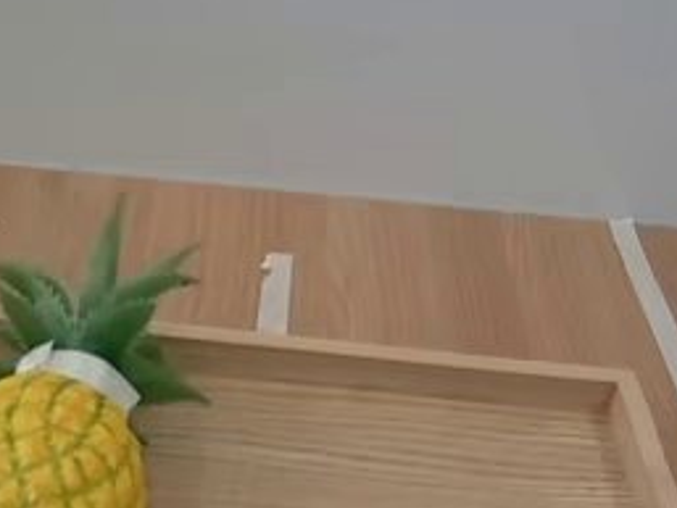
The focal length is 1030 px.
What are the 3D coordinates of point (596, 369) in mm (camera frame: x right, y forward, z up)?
(92, 366, -42)

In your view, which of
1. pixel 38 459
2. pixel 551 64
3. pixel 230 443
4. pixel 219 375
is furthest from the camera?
pixel 551 64

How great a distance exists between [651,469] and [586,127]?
0.681 feet

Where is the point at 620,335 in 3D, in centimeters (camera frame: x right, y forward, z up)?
(11.7, 42.9, -3.5)

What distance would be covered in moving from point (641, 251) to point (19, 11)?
307 millimetres

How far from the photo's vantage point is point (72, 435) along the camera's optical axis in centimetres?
25.1

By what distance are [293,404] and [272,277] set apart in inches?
3.67

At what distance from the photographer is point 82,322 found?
298mm

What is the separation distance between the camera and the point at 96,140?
19.38 inches

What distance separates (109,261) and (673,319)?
25.2 centimetres

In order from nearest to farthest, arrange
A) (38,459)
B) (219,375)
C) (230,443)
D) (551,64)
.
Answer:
(38,459) → (230,443) → (219,375) → (551,64)

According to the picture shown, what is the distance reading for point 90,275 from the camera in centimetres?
31.5

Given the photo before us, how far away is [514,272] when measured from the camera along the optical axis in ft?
1.519

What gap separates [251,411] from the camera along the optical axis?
34.8 cm

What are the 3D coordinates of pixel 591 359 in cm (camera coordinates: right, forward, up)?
(10.1, 41.3, -4.3)

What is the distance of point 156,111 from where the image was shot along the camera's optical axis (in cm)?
48.3

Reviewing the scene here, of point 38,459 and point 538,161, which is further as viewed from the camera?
point 538,161

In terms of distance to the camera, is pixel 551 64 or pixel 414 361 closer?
pixel 414 361

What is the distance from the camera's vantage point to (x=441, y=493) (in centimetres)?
32.7

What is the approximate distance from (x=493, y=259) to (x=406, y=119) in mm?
77

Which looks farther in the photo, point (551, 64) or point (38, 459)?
point (551, 64)

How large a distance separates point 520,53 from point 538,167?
0.059m

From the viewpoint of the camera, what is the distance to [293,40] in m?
0.465
